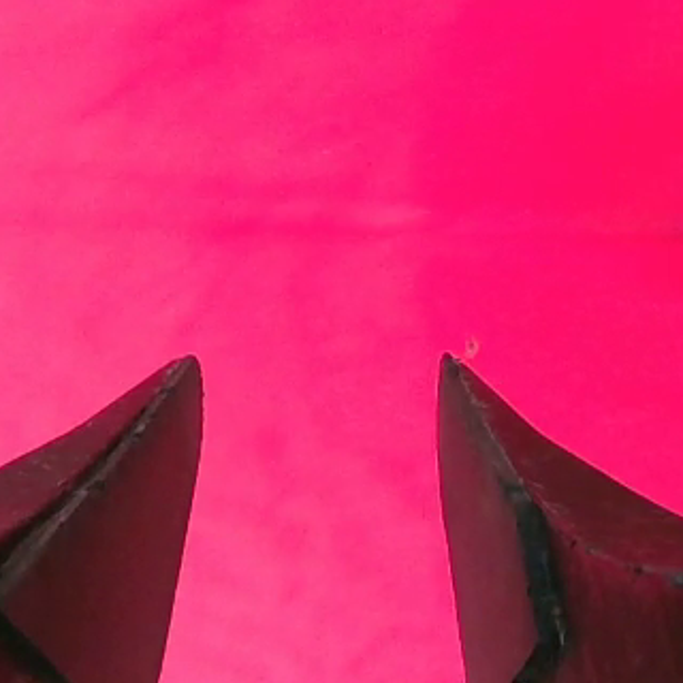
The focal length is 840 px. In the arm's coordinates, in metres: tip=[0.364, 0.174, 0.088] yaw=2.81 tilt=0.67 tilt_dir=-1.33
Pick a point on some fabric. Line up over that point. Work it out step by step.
Fabric: at (316, 80)
Where the gripper would land: (444, 265)
Error right in the image ≈ -0.034 m
Error up in the image ≈ 0.046 m
Image right, in the arm's axes = (cos(yaw), sin(yaw)) = (cos(2.81), sin(2.81)) = (-0.946, 0.326)
Image up, in the arm's axes = (-sin(yaw), cos(yaw)) = (-0.326, -0.946)
Move = error right · image right + error up · image up = -0.034 · (-0.946, 0.326) + 0.046 · (-0.326, -0.946) = (0.017, -0.055) m
Target = tip + move = (0.364, 0.174) + (0.017, -0.055) = (0.381, 0.119) m
Length of the move = √(0.017² + (-0.055)²) = 0.058 m
Lined up before the move (within 0.02 m)? 0.058 ≥ 0.02, so no
